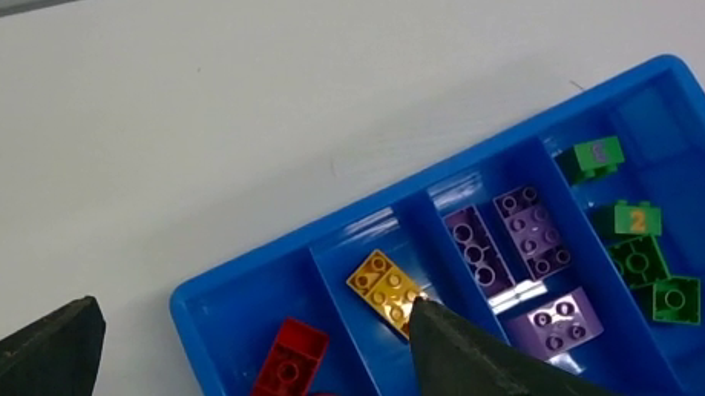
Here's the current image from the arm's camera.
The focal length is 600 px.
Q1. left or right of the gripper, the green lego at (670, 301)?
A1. right

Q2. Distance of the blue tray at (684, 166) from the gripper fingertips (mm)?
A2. 365

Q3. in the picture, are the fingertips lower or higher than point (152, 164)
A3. lower

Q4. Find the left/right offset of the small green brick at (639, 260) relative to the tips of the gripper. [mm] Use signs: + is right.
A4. 246

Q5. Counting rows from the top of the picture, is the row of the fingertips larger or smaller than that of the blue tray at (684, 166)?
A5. larger

